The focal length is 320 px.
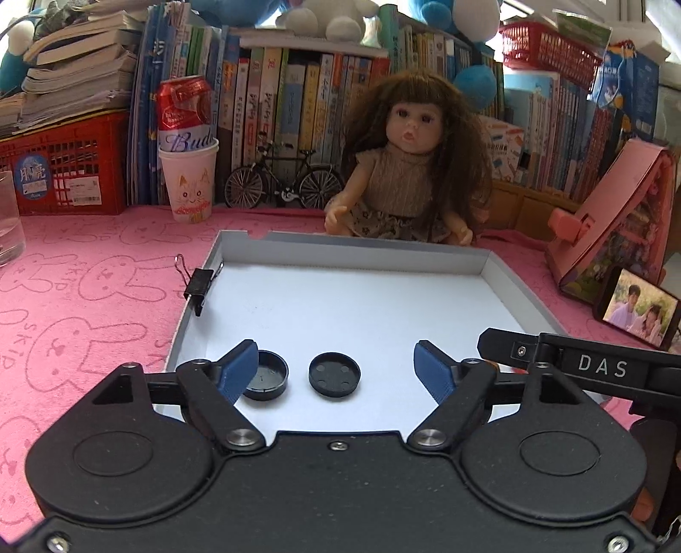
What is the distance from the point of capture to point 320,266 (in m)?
0.320

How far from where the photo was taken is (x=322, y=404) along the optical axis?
18.7 cm

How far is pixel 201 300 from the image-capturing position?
0.690ft

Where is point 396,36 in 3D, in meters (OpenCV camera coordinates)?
(0.084, -0.358, 0.370)

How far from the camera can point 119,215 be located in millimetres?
367

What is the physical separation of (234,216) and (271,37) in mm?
255

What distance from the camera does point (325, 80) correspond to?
38.8cm

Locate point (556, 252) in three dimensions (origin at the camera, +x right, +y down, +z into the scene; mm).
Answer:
(321, -34, 394)

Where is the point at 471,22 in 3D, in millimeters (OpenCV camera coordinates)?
(220, -421, 369)

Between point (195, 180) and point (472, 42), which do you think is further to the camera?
point (472, 42)

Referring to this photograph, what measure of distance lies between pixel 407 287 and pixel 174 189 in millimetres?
292

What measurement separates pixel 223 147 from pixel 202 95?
0.378 ft

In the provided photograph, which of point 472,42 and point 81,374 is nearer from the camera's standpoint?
point 81,374

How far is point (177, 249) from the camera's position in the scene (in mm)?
314

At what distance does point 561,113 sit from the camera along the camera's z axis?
429mm

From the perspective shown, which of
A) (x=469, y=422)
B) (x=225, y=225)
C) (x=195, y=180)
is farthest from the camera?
(x=225, y=225)

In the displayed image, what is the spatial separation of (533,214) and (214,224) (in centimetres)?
51.2

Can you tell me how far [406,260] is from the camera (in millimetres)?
332

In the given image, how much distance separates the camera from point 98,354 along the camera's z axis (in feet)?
0.581

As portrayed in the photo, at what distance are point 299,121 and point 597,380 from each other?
453 mm

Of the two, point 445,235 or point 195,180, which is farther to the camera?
point 445,235

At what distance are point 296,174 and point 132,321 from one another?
0.301 metres

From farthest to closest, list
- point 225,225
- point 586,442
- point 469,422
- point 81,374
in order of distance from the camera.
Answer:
point 225,225, point 81,374, point 469,422, point 586,442
